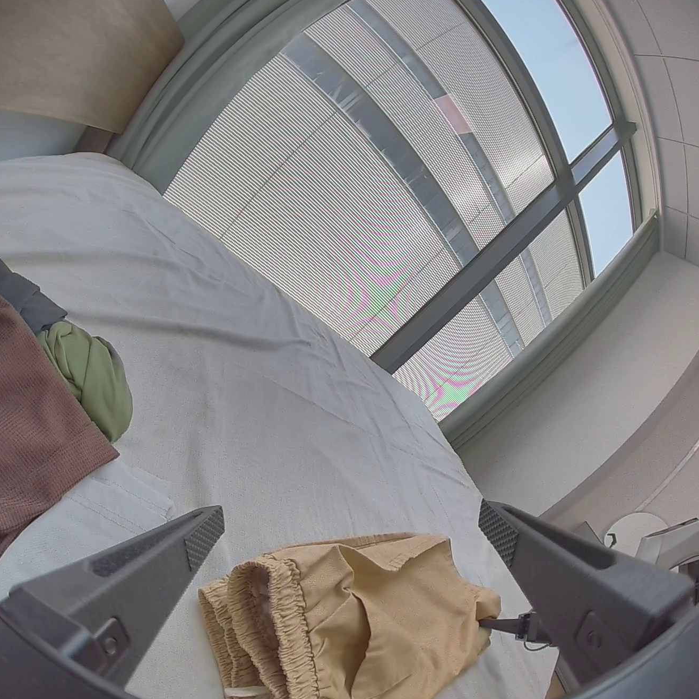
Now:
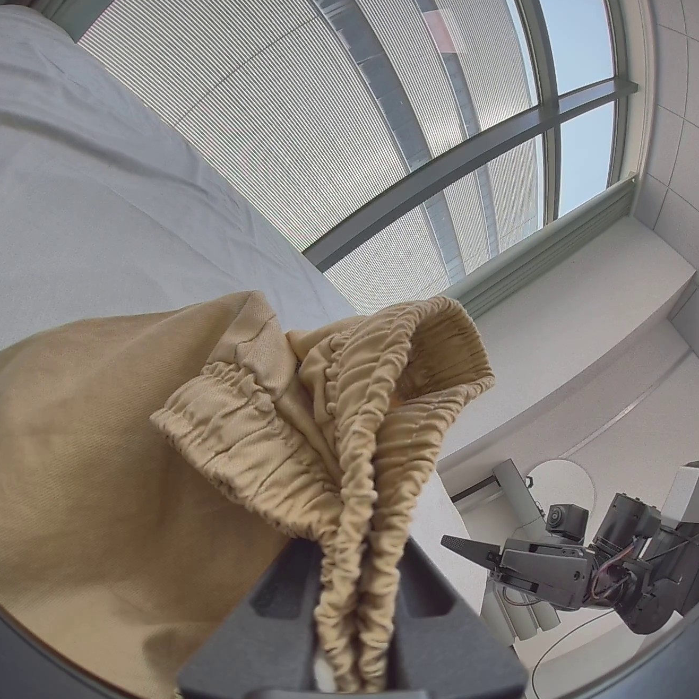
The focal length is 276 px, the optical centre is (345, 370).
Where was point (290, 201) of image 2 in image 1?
[360, 317]
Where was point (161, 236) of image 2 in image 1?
[306, 407]
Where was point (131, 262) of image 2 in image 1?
[303, 440]
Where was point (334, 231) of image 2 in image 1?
[399, 335]
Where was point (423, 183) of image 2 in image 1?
[470, 281]
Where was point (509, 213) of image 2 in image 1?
[550, 284]
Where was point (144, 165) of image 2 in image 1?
[271, 338]
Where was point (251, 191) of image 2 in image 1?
[328, 314]
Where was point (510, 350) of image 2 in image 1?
[574, 413]
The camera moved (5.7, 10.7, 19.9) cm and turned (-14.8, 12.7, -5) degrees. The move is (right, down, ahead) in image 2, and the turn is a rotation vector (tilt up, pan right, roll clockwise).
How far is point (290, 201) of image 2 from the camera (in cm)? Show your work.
Same point in image 1: (360, 317)
Lens distortion: too large to triangulate
Depth ≈ 108.6 cm
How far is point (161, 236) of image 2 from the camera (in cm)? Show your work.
Same point in image 1: (306, 407)
Lens distortion: too large to triangulate
Depth ≈ 31.3 cm
